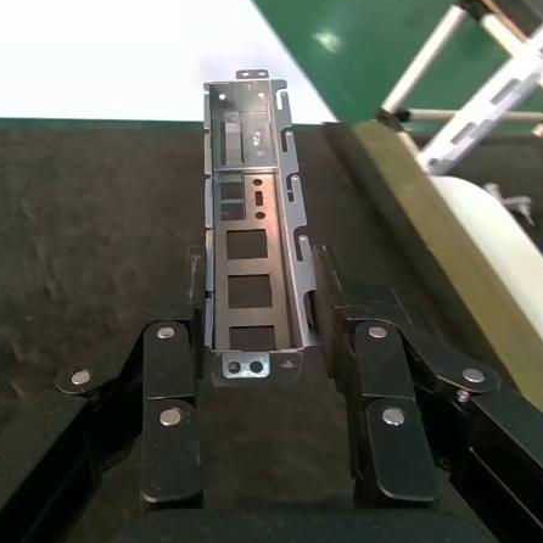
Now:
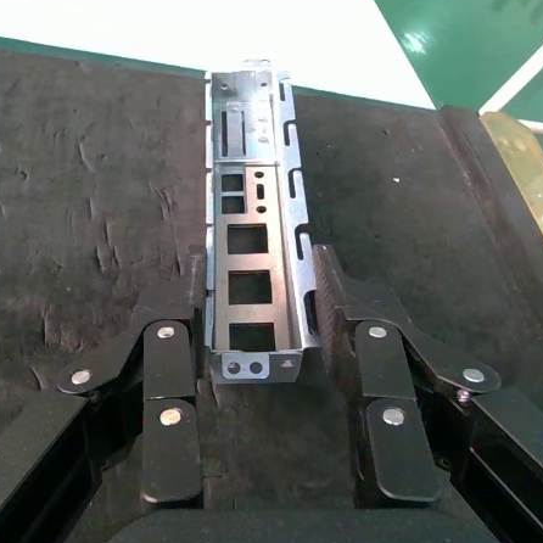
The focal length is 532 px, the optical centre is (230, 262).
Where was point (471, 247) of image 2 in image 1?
[354, 237]
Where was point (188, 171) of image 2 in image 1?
[114, 209]
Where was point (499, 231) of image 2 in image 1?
[377, 221]
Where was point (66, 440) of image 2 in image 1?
on the gripper
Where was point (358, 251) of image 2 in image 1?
hidden
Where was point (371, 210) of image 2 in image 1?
hidden
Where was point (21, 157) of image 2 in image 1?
out of view
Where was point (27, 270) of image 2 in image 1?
out of view
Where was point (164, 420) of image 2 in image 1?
on the gripper
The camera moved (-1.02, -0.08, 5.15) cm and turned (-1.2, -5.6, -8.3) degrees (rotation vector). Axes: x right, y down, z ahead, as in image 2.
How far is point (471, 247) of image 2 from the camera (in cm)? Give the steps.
Match in image 1: (354, 237)
Lens distortion: small
With the camera's turn undone = (354, 237) rotated by (1.2, 5.6, 8.3) degrees = (413, 248)
Shift in x = 413 - 471 = -58 px
Pixels from centre = 413 - 230 = 183 px
Depth = (focal length · move right - pixels from centre · move ahead) / shift = (532 · (-1.02) - 183 · 5.15) / (-58) = (-542.64 - 942.45) / (-58) = -1485.09 / (-58) = 25.6 cm
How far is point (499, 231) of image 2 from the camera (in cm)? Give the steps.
Match in image 1: (377, 221)
Lens distortion: small
With the camera's turn undone = (377, 221) rotated by (1.2, 5.6, 8.3) degrees = (440, 235)
Shift in x = 440 - 499 = -59 px
Pixels from centre = 440 - 230 = 210 px
Depth = (focal length · move right - pixels from centre · move ahead) / shift = (532 · (-1.02) - 210 · 5.15) / (-59) = (-542.64 - 1081.5) / (-59) = -1624.14 / (-59) = 27.5 cm
